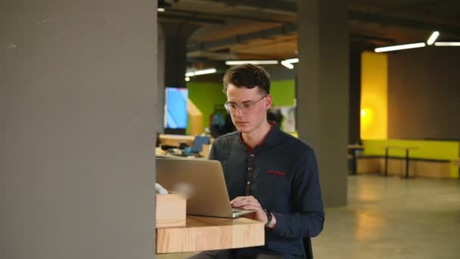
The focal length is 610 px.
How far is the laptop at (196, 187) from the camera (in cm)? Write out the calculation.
Opposite edges: (155, 159), (248, 213)
Actual size ≈ 38.6 cm
Size in pixels = √((248 − 155)² + (213 − 159)²) = 108 px
Distance from the camera = focal length × actual size ÷ size in pixels = 610 × 38.6 ÷ 108 = 218.0 cm
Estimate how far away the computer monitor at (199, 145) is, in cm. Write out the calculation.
Opposite edges: (191, 152), (209, 137)
Actual size ≈ 34.0 cm
Size in pixels = √((209 − 191)² + (152 − 137)²) = 23 px
Distance from the camera = focal length × actual size ÷ size in pixels = 610 × 34.0 ÷ 23 = 901.7 cm
